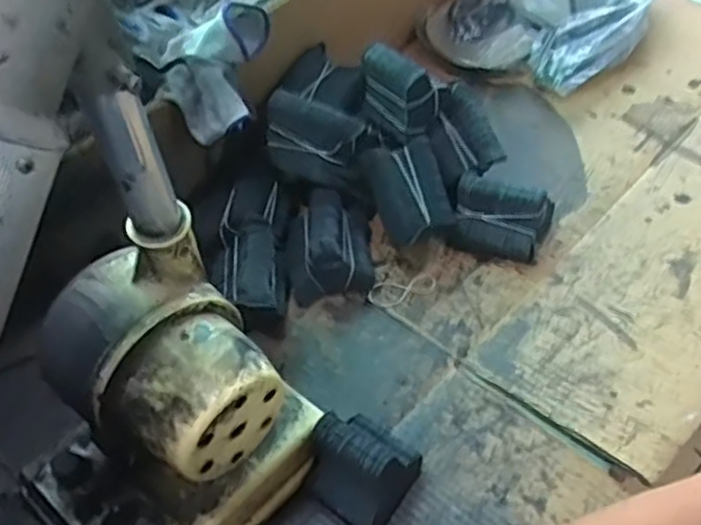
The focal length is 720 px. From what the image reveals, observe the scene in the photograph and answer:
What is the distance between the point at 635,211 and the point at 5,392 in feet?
2.161

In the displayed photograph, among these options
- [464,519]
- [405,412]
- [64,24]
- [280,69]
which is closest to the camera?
[64,24]

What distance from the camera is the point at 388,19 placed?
0.929 meters

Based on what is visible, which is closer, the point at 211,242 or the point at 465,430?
the point at 465,430

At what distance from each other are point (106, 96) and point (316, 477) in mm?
342

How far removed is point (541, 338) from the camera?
672 millimetres

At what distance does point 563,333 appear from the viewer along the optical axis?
2.214 ft

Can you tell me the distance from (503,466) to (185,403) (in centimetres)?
29.6

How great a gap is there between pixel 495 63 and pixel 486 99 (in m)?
0.055

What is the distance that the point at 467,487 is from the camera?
58.7 cm

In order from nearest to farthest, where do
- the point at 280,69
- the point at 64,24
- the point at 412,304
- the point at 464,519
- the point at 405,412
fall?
the point at 64,24 < the point at 464,519 < the point at 405,412 < the point at 412,304 < the point at 280,69

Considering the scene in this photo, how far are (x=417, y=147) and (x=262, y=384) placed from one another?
1.107ft

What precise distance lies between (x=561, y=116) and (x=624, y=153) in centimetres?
9.1

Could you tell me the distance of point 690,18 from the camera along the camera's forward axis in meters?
0.990

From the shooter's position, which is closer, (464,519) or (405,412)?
(464,519)

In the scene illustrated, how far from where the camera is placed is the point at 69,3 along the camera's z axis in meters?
0.289

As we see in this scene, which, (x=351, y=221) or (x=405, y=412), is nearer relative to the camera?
(x=405, y=412)

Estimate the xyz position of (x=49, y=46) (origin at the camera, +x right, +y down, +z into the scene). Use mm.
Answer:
(-118, -84, 290)

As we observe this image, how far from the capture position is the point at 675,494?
0.431 metres

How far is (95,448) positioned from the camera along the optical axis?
1.761 ft

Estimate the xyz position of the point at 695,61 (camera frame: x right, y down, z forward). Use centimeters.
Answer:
(43.8, -25.1, 93.5)

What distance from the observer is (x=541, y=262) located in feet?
2.495

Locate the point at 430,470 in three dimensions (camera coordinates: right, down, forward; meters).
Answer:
(0.068, 0.177, 0.595)
